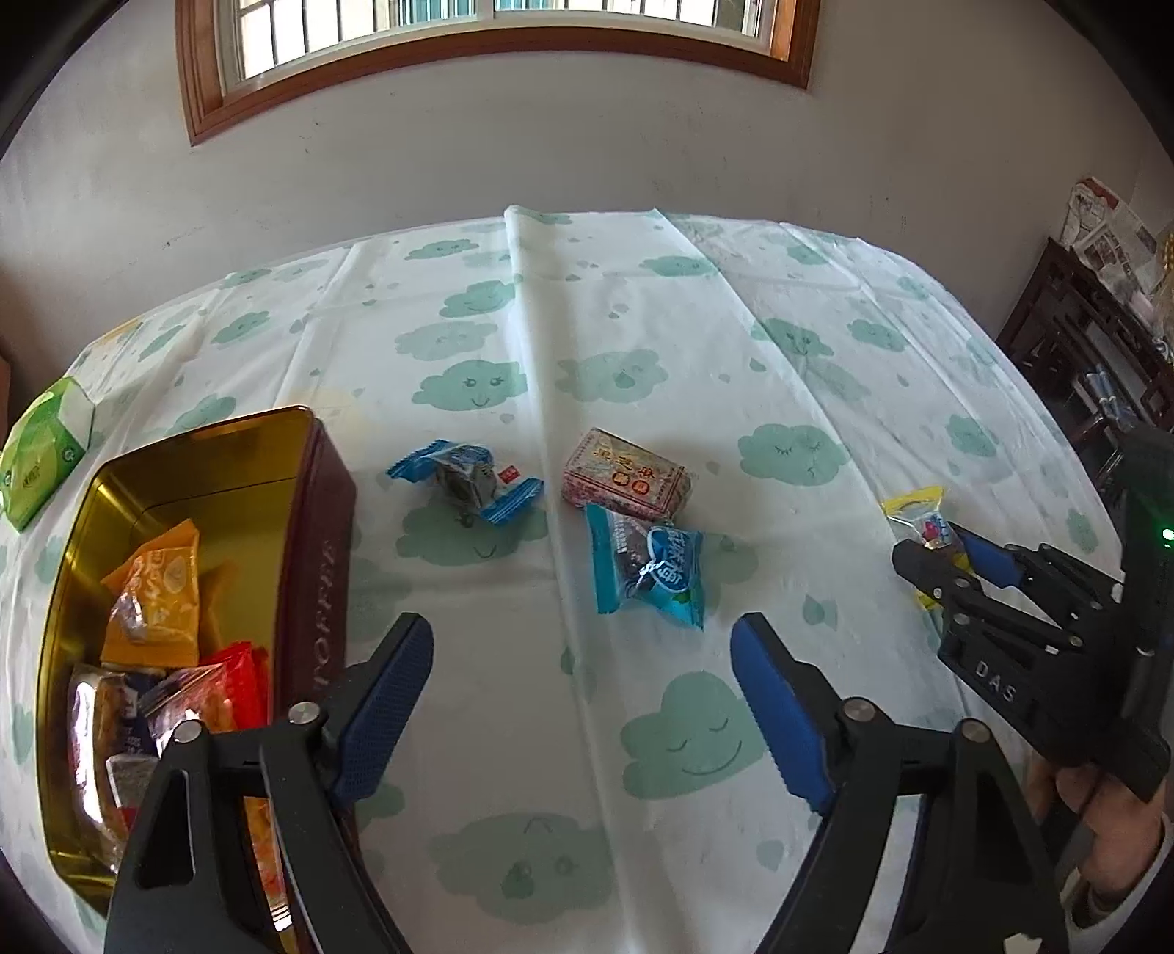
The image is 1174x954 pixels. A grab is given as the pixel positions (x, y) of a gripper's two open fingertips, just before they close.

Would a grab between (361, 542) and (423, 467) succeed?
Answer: No

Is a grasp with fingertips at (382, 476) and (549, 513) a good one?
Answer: No

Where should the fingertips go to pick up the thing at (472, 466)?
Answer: [[438, 522], [495, 445]]

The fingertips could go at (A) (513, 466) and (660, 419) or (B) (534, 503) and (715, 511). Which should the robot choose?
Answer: B

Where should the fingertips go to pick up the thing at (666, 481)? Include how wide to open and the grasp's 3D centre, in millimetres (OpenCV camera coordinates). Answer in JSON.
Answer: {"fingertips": [[546, 518], [706, 518]], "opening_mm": 70, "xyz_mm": [19, 8, 194]}

